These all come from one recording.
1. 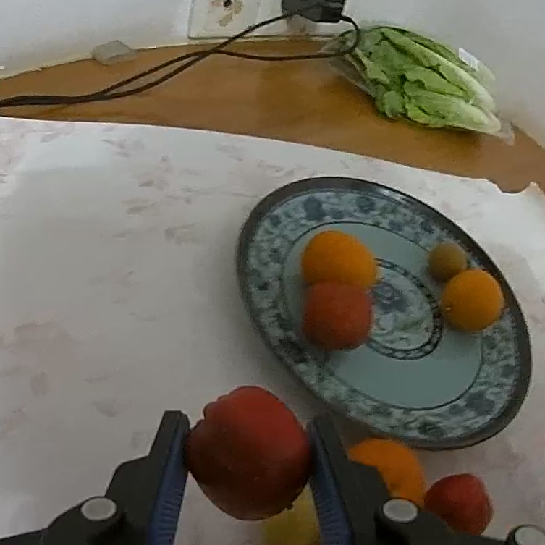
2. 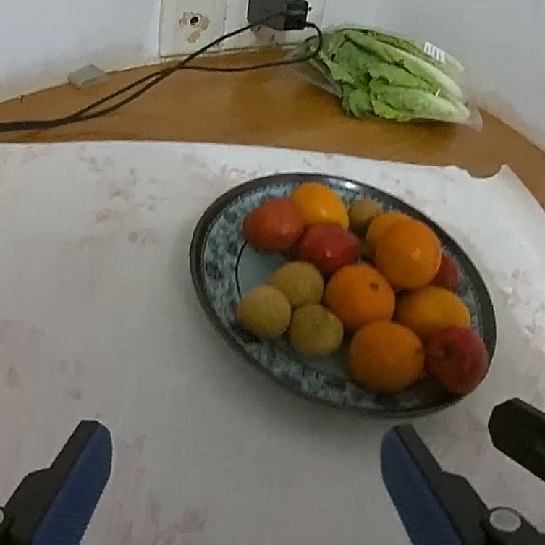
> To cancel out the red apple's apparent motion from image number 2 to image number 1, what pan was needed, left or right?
left
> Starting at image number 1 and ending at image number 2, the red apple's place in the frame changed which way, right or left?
right
